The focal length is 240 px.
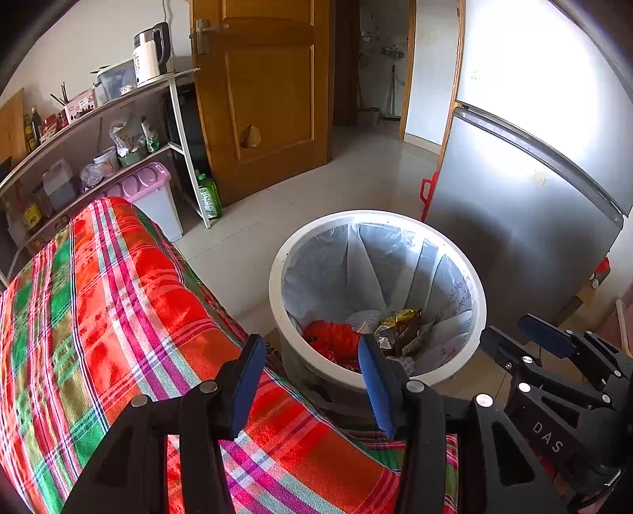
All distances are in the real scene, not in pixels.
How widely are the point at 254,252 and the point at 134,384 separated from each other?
878 millimetres

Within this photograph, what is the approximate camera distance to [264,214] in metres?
1.150

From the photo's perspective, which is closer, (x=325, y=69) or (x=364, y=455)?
(x=364, y=455)

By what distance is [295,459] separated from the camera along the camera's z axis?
4.12 inches

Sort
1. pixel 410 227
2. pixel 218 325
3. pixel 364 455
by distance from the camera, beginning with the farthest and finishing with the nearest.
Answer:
pixel 410 227
pixel 218 325
pixel 364 455

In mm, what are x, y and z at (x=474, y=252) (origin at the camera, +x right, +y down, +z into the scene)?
(423, -64, 541)

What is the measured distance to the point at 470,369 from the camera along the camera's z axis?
2.024ft

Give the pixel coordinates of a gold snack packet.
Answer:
(400, 322)

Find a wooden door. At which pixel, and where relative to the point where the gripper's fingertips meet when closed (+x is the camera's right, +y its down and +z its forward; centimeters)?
(269, 99), offset (-22.1, -91.5, 83.0)

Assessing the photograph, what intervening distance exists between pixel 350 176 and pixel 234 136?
76.6cm

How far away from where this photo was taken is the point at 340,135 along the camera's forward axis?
6.728 ft

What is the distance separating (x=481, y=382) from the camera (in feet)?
1.913

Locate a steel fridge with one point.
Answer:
(534,198)

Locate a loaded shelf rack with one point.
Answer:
(105, 106)

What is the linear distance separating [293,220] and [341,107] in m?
2.020

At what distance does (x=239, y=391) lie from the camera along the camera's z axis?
7.4 cm

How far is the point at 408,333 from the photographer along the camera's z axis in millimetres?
305

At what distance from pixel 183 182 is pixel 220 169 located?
0.272 metres

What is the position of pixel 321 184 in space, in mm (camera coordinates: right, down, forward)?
(43, -538, 1352)

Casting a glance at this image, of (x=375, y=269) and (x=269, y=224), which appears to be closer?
(x=375, y=269)

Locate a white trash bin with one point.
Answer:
(481, 301)

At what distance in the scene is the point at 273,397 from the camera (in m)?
0.135
